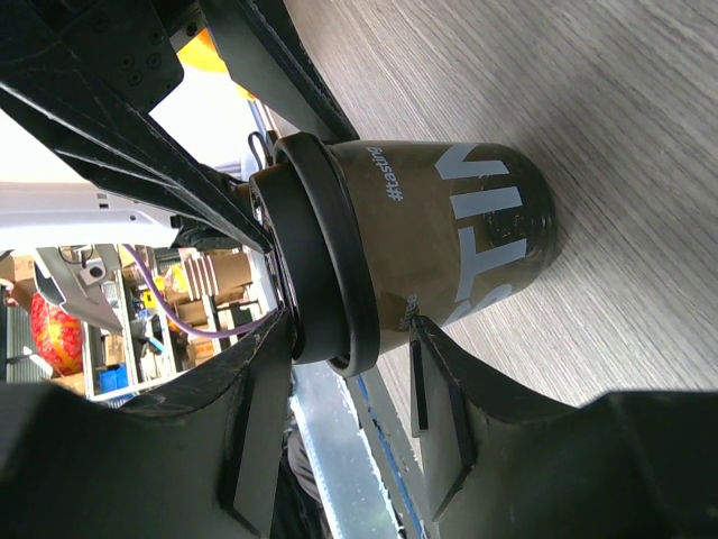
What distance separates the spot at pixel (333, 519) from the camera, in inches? The camera is 29.3in from the spot at pixel (333, 519).
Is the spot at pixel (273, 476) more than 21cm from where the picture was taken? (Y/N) N
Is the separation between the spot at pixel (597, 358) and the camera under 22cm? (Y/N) Y
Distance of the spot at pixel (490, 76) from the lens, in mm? That's 191mm.
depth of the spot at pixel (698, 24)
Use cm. Looks like 11.7cm.
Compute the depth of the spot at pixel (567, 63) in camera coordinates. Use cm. The depth is 15.5cm.
